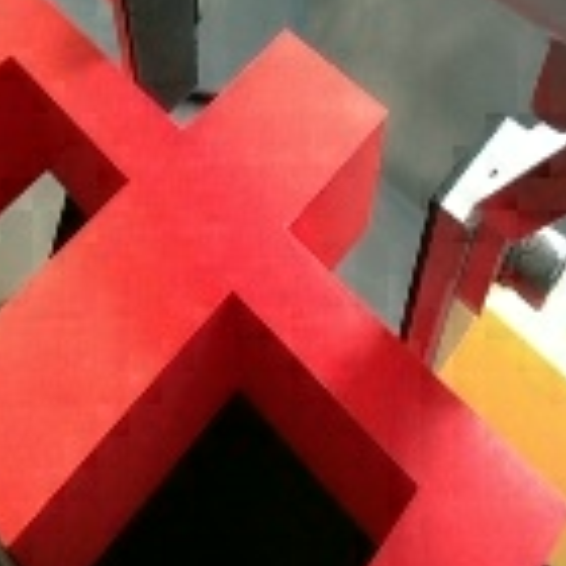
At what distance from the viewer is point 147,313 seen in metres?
0.116

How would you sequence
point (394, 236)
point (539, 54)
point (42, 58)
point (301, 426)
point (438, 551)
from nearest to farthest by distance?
1. point (438, 551)
2. point (301, 426)
3. point (42, 58)
4. point (394, 236)
5. point (539, 54)

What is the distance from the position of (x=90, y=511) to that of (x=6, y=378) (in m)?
0.024

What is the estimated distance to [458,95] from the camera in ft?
1.801

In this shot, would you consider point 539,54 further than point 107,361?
Yes

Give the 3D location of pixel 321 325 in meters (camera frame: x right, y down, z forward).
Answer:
(0.007, 0.006, 0.117)

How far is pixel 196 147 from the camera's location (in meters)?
0.134

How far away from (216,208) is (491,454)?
0.062 meters

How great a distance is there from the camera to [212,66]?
0.466 meters

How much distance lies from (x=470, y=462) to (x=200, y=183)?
0.066 m

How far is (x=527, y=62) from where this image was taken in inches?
20.61

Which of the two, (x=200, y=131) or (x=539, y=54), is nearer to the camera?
(x=200, y=131)

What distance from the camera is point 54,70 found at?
14.4cm

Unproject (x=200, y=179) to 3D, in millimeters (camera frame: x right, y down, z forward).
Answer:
(-17, -16, 130)

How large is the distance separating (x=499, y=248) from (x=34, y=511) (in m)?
0.083

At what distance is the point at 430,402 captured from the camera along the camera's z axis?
11.0 centimetres

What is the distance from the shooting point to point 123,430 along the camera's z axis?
0.362ft

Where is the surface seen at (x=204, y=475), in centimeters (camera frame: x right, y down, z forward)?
(-2.0, 3.7, 16.0)

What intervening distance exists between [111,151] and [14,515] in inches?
2.38

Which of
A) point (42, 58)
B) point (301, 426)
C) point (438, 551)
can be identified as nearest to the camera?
point (438, 551)

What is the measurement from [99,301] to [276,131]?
0.155 ft

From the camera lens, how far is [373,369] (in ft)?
0.370

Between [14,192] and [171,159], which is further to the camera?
[14,192]
